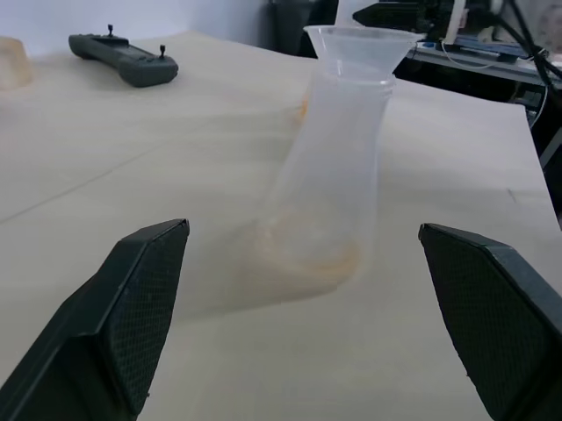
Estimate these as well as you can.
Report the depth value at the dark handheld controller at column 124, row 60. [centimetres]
51.6
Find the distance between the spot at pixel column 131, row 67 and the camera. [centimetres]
50.8
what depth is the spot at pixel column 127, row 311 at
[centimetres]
6.2
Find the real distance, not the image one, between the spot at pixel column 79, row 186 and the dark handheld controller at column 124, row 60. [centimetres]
29.8
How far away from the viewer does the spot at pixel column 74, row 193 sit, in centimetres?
29.8
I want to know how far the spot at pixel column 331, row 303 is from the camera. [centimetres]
22.3
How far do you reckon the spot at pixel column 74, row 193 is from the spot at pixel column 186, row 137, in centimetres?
15.1
